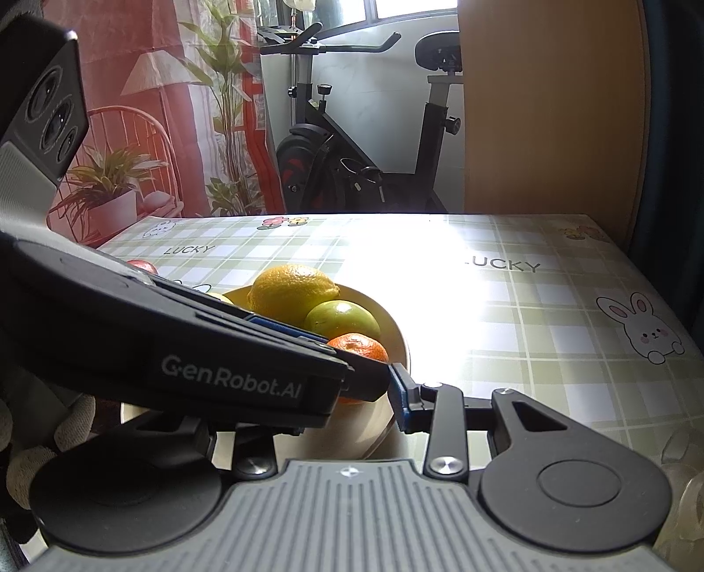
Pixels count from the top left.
What is the depth separation between point (180, 488) and point (350, 130), the farther of the two (cm)?
=> Around 131.5 cm, I think.
What is the depth separation between point (74, 302) and point (402, 58), the farther of the two (cm)?
=> Around 98.5 cm, I think.
What is the depth separation between point (550, 64) and point (310, 181), the farther of the two (cm)?
=> Around 91.8 cm, I think.
What's the distance between point (313, 162) and point (402, 58) (cm)?
=> Around 55.0 cm.
From the camera's point of view, is point (313, 162) more than 50 cm away?
=> Yes.
Measure the straight-line distance from point (550, 64) to point (350, 130). I need it in cm.
=> roughly 113.0 cm
